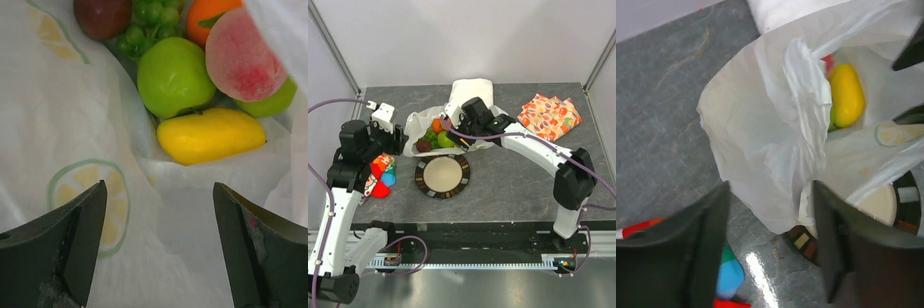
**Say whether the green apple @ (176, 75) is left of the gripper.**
no

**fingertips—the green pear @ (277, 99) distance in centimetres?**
It's 17.9 cm.

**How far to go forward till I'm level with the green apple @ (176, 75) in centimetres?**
Something like 12.5 cm.

